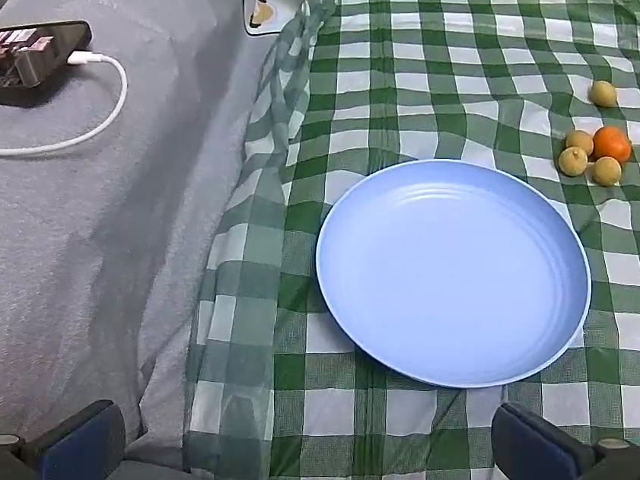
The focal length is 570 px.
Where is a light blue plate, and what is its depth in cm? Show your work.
Location: (451, 271)
Edge pixels: (321, 229), (585, 317)
Apparent size = √((585 - 321)² + (317 - 229)²) = 278 px
True size ≈ 19.7 cm
Distance = focal length × true size / apparent size = 570 × 19.7 / 278 = 40.4 cm
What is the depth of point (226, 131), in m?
0.516
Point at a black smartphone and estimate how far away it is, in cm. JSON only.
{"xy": [7, 65], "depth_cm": 31.2}
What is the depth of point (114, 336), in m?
0.326
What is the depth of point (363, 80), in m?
0.543
